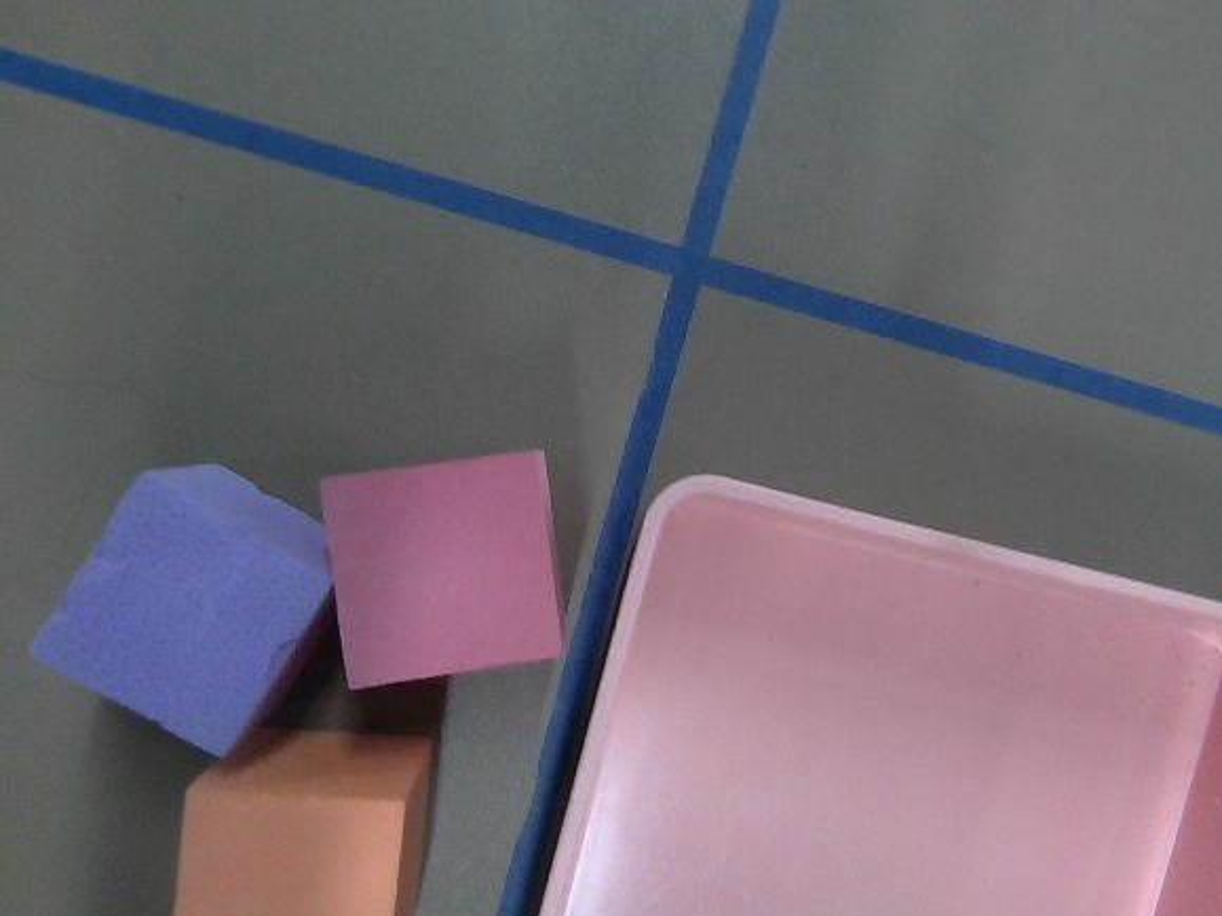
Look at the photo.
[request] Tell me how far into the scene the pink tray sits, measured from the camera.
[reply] around 345 millimeters
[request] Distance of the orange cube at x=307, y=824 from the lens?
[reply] around 266 millimeters
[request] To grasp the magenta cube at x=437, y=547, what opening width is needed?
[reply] around 59 millimeters
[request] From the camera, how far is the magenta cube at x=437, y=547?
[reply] around 261 millimeters
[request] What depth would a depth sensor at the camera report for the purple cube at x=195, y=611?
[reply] around 258 millimeters
